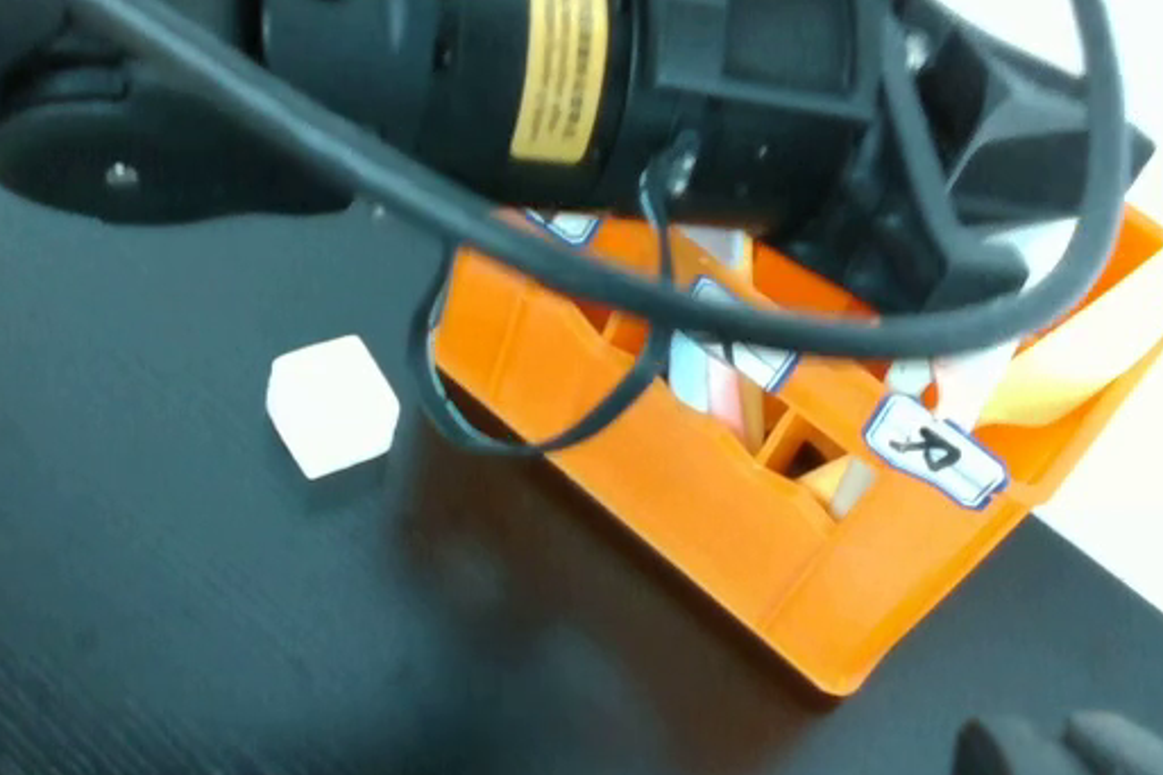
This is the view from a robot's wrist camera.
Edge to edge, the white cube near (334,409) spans 42 mm.
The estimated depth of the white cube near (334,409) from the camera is 470 mm.
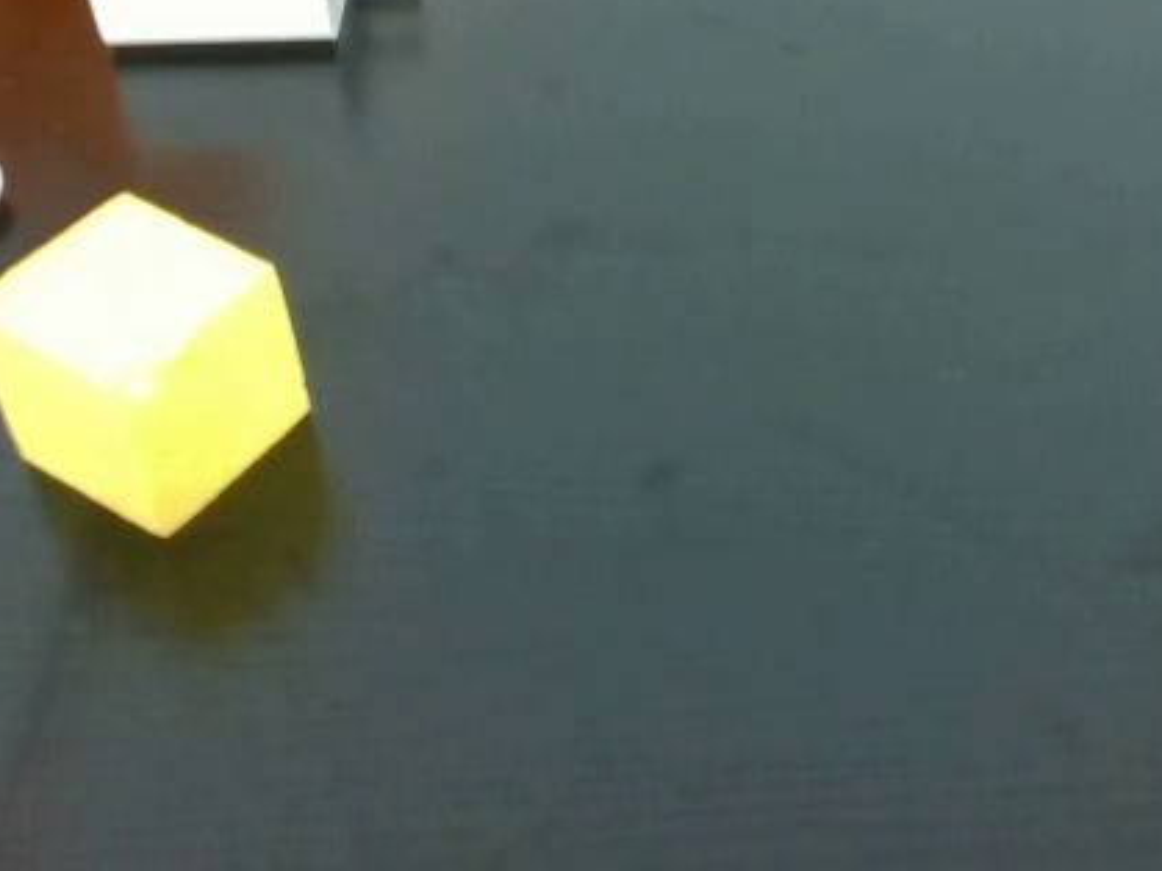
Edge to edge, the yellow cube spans 56 mm.
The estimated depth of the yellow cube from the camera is 270 mm.
